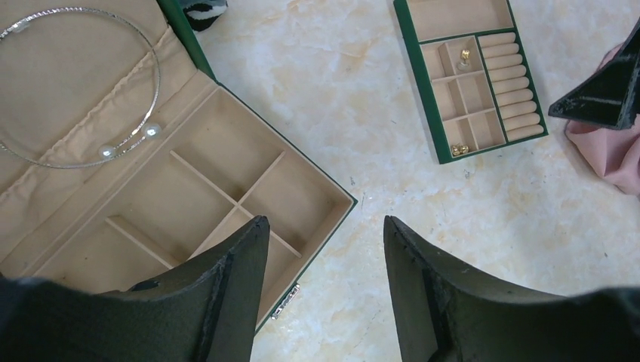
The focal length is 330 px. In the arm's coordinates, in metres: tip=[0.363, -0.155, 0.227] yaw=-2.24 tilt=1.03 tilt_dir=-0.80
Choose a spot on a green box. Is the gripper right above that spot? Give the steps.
Green box: pixel (226, 142)
Where the gripper would land: (284, 226)
Offset right in the picture ≈ -0.062 m
Offset up in the picture ≈ 0.087 m
Picture right, in the arm's axes = (cos(yaw), sin(yaw)) = (cos(-2.24), sin(-2.24)) = (-0.620, -0.784)
Picture up, in the arm's axes = (-sin(yaw), cos(yaw)) = (0.784, -0.620)
Move = offset right * picture right + offset up * picture up = -0.062 * (-0.620, -0.784) + 0.087 * (0.784, -0.620) = (0.107, -0.005) m
Target = tip + move = (0.363, -0.155) + (0.107, -0.005) = (0.470, -0.160) m
Distance to move = sqrt(0.107^2 + (-0.005)^2) = 0.107 m
Lined up (within 0.02 m)? 0.107 >= 0.02, so no
